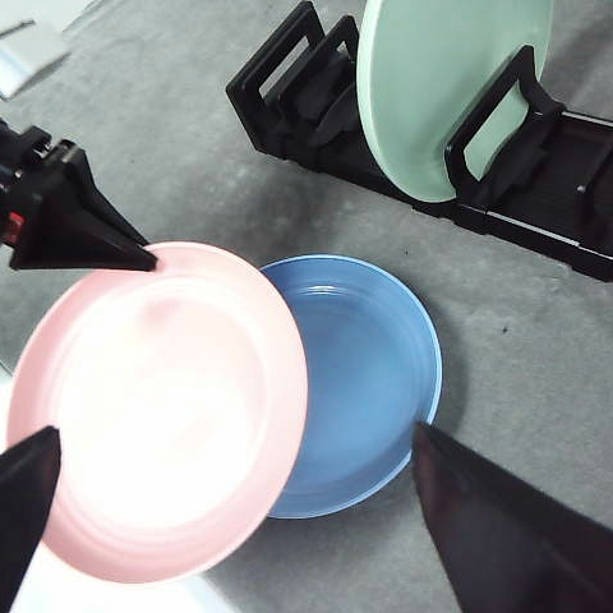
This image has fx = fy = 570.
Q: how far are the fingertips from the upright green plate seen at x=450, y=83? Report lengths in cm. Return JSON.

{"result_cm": 37.9}

